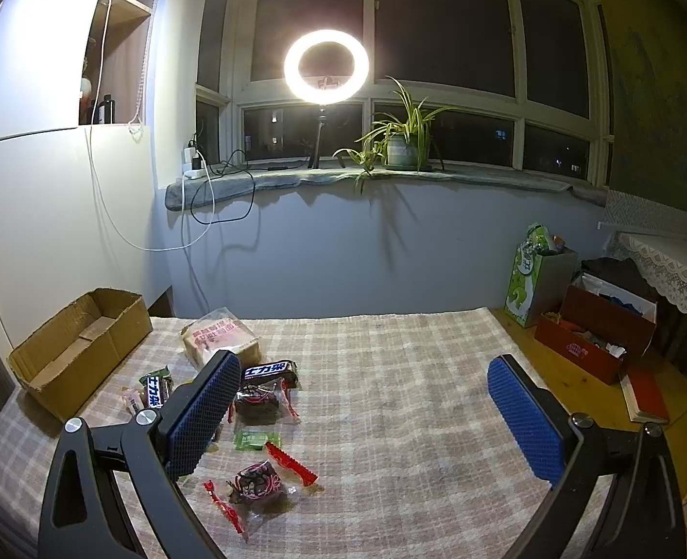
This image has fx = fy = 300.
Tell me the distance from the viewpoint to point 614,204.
743mm
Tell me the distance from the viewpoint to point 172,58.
661mm
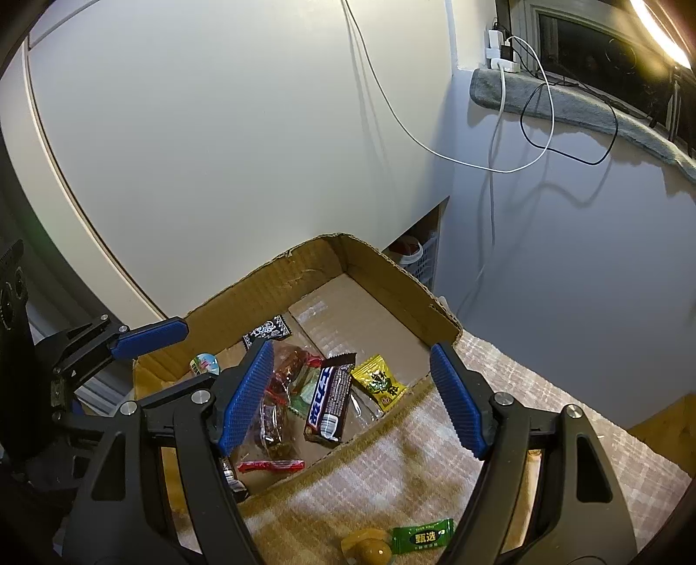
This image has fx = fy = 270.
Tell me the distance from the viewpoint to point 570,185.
363mm
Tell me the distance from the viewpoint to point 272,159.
270mm
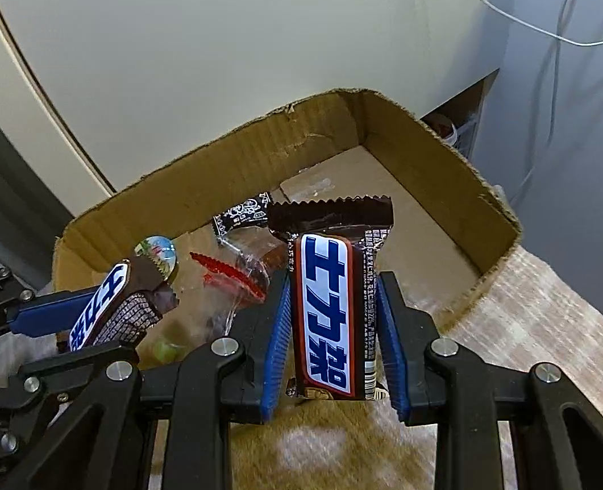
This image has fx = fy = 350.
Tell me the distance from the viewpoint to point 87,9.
160mm
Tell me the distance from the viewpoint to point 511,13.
406mm
